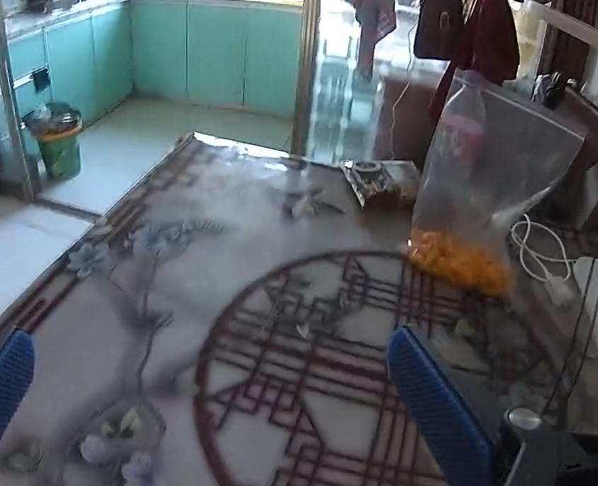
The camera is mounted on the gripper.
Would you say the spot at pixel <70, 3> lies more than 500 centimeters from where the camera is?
No
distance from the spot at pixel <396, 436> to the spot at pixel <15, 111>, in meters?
Around 1.884 meters
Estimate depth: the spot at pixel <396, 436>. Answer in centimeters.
Around 39.5 centimeters
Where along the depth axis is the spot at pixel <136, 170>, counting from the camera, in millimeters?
Around 2091 millimeters
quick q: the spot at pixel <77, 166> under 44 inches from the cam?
No
